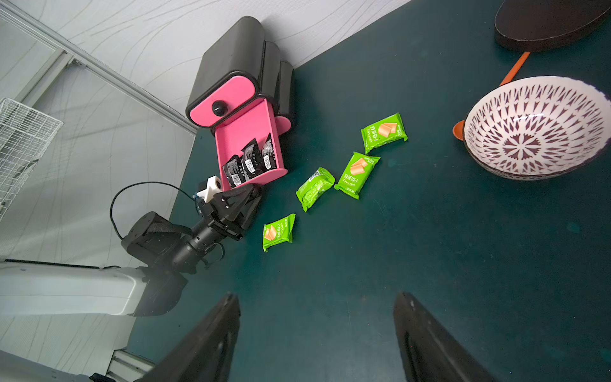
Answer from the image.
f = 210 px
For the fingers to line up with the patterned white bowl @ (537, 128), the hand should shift 10.6in right.
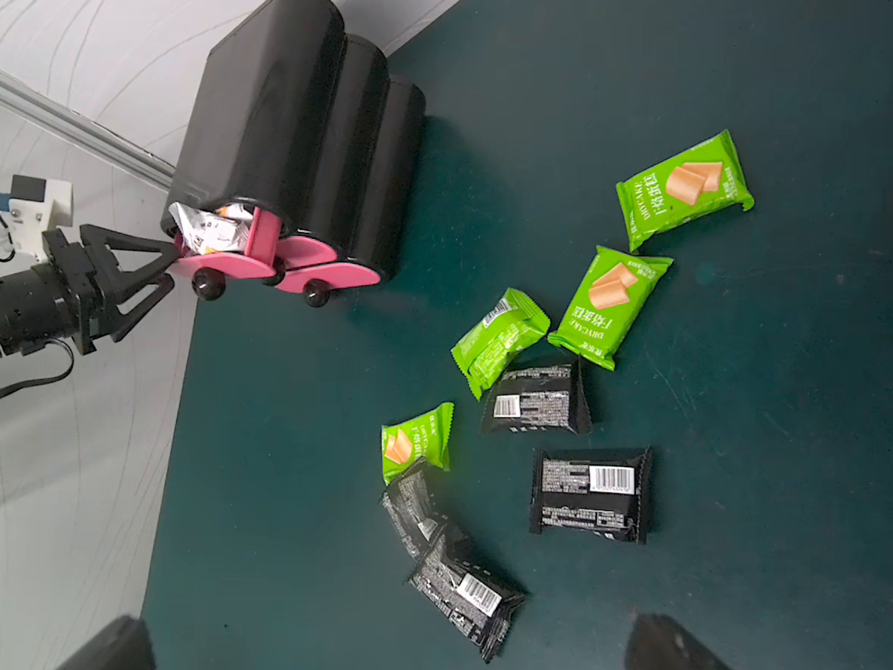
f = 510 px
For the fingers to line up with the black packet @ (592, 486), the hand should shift 5.3in right.
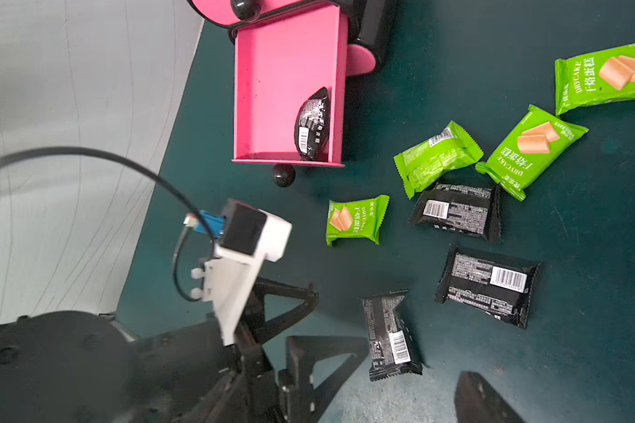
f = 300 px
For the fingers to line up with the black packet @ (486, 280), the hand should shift 5.1in right.
